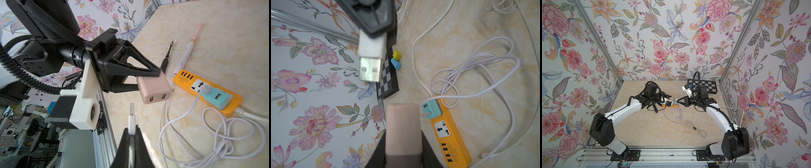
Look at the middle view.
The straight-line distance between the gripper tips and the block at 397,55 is 376 millimetres.
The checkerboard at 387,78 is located 382 millimetres from the end effector's fingertips.
